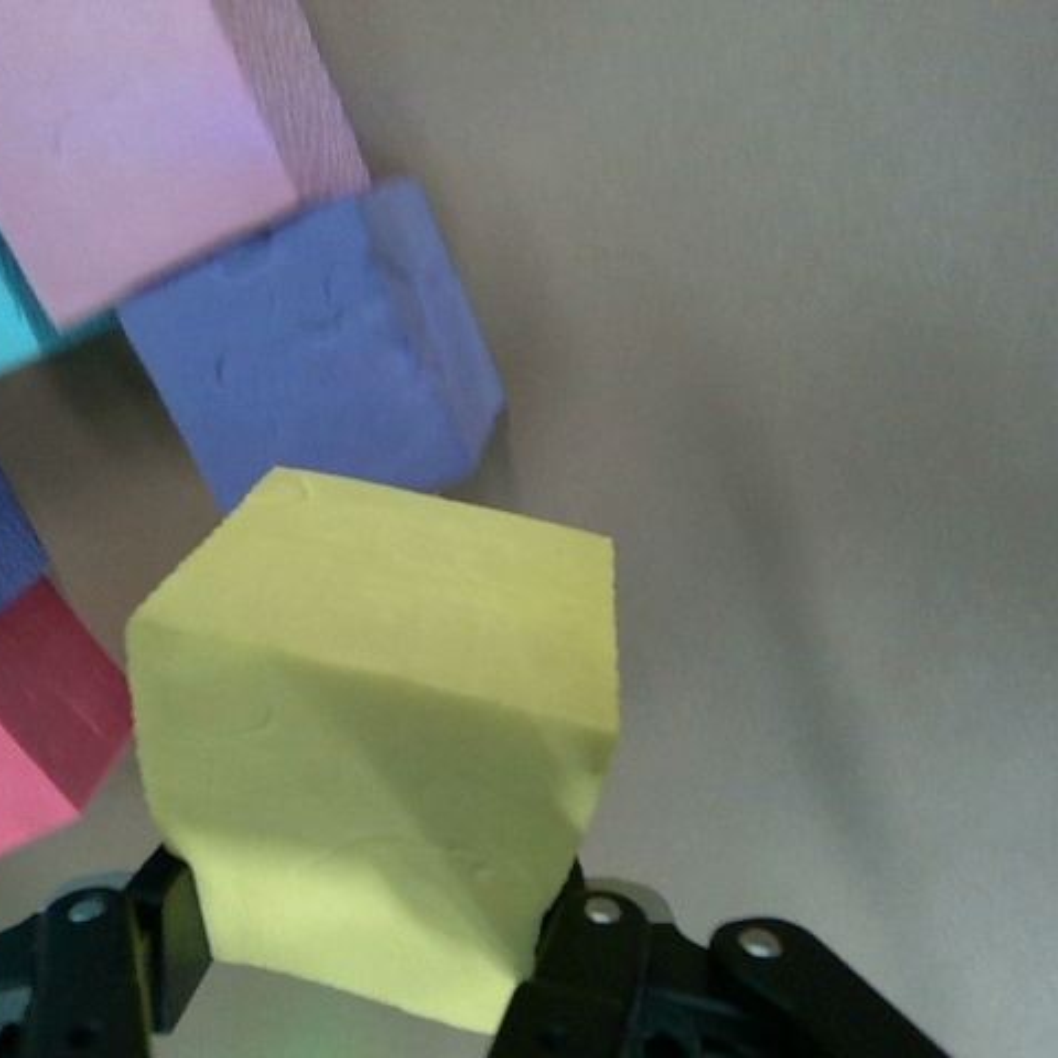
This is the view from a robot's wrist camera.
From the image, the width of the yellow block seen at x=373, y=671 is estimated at 6.1 centimeters.
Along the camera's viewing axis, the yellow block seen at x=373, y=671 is 10.3 centimeters out.
